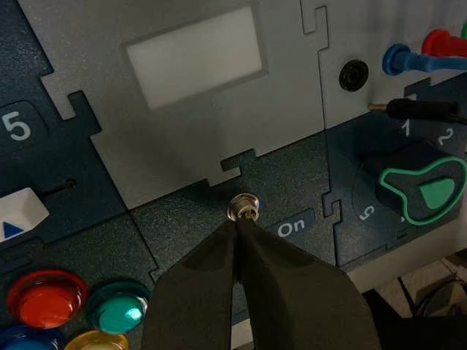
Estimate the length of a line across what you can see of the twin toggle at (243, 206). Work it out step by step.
Actual span ~ 1.5 cm
Opposite edges: (228, 206), (258, 207)
Apparent span = sqrt((258 - 228)**2 + (207 - 206)**2) = 30 px
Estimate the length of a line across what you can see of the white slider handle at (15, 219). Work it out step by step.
Actual span ~ 1.5 cm
Opposite edges: (6, 196), (21, 234)
Apparent span = sqrt((21 - 6)**2 + (234 - 196)**2) = 41 px
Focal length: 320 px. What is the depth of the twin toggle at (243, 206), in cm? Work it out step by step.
Distance from the camera = focal length * actual span / apparent span = 320 * 1.5 / 30 = 16.0 cm
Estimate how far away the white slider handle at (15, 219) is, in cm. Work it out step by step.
Distance from the camera = focal length * actual span / apparent span = 320 * 1.5 / 41 = 11.7 cm
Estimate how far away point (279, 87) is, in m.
0.135
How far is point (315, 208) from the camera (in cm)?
17.4
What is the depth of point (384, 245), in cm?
20.8
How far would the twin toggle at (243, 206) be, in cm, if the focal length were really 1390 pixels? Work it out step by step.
Distance from the camera = focal length * actual span / apparent span = 1390 * 1.5 / 30 = 69.5 cm
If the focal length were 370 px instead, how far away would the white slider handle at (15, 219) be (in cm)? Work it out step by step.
Distance from the camera = focal length * actual span / apparent span = 370 * 1.5 / 41 = 13.5 cm
